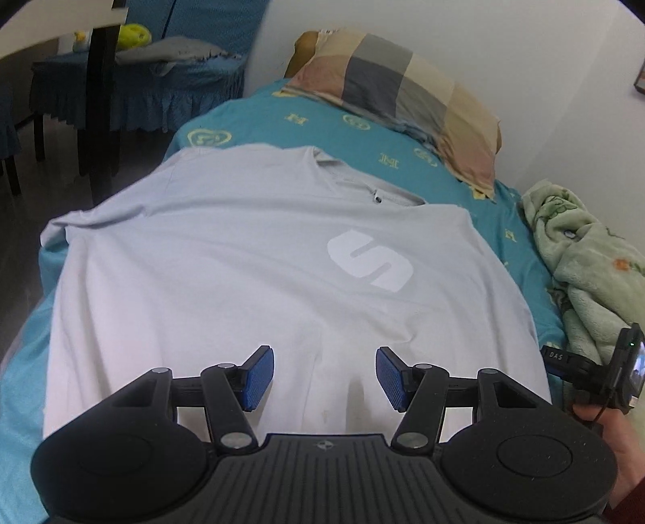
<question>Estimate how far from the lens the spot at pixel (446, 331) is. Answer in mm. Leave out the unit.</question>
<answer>283</answer>
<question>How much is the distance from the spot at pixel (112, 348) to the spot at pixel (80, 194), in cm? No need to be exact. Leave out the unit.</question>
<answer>90</answer>
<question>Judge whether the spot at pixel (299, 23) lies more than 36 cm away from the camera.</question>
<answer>Yes.</answer>
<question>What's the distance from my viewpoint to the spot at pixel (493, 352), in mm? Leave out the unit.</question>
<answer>288</answer>
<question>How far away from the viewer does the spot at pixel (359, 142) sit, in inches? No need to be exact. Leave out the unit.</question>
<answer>23</answer>
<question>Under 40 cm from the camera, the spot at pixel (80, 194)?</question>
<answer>No.</answer>
